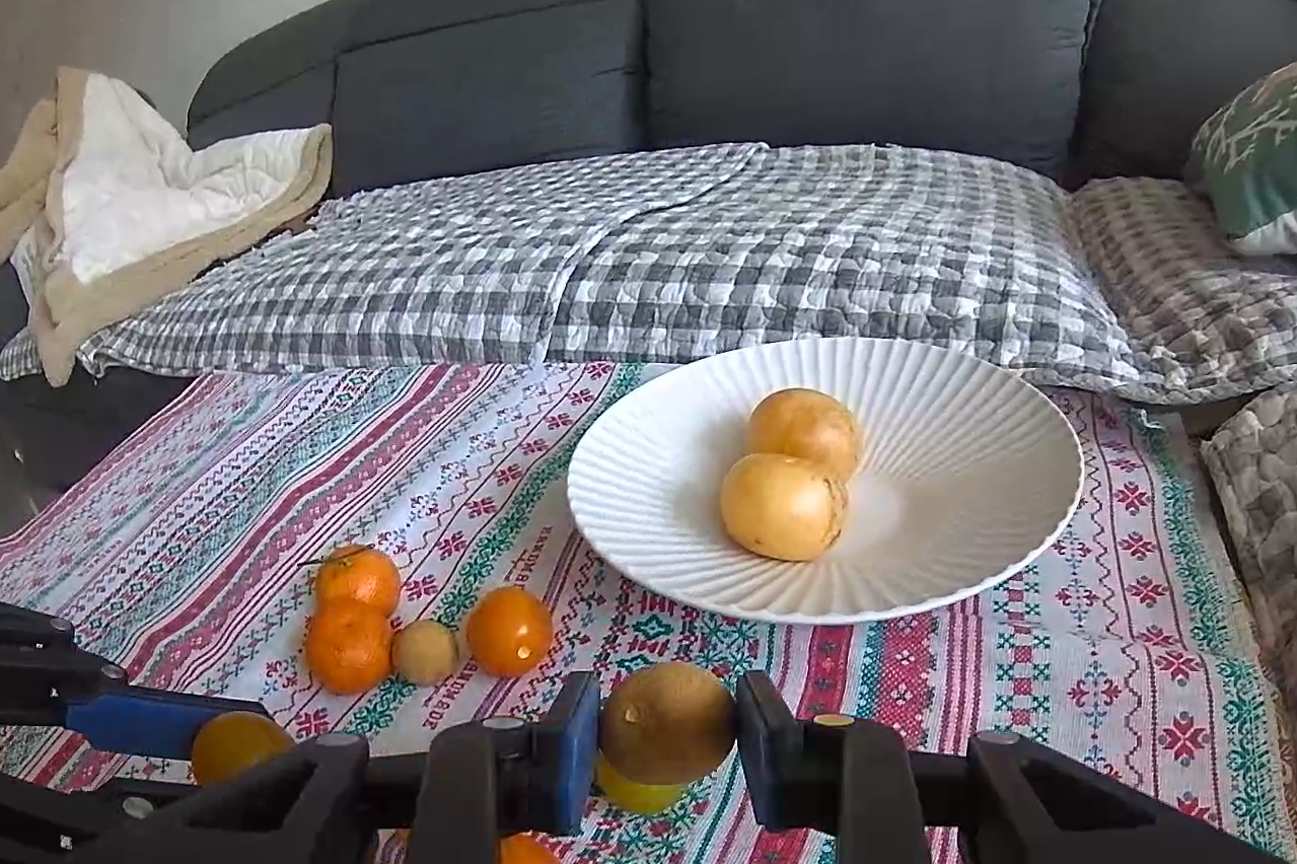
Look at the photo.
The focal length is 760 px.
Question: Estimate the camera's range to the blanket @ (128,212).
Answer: 0.989 metres

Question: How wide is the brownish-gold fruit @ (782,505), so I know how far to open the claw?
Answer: 0.048 metres

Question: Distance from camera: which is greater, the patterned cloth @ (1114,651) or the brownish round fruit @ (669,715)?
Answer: The patterned cloth

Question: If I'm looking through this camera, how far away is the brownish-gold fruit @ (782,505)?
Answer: 0.274 metres

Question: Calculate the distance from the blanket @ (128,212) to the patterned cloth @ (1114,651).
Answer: 1.449 metres

